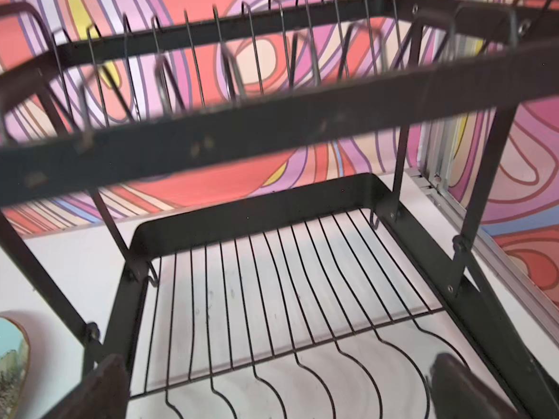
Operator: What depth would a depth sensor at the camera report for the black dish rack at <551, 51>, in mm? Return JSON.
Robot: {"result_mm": 102}
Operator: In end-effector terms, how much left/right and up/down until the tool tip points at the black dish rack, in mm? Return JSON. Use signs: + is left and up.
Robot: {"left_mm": -82, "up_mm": 79}
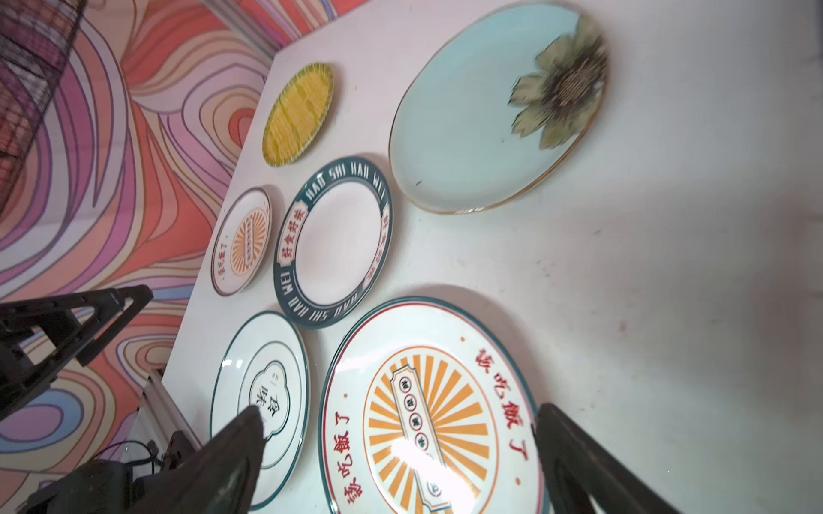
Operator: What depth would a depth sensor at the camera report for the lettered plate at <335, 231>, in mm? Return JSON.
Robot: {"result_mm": 372}
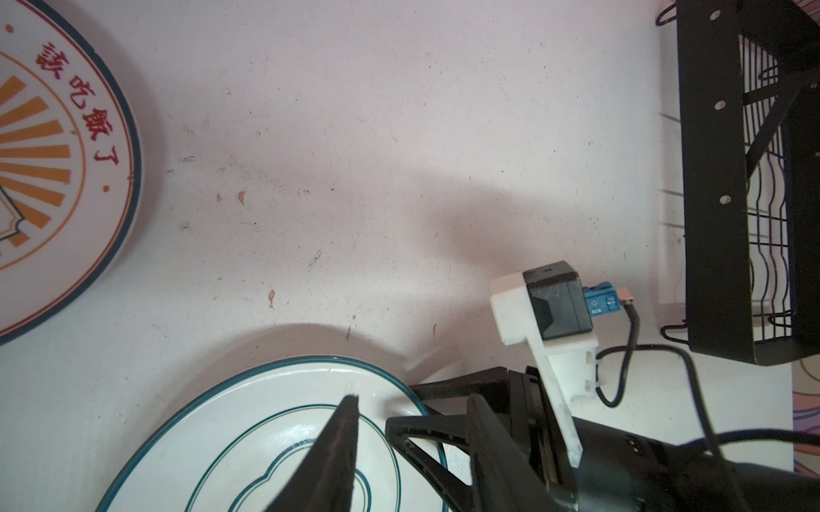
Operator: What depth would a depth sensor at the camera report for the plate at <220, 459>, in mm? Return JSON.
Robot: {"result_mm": 171}
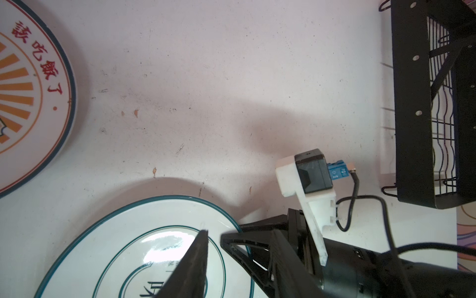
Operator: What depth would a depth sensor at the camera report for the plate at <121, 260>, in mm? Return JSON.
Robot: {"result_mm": 163}
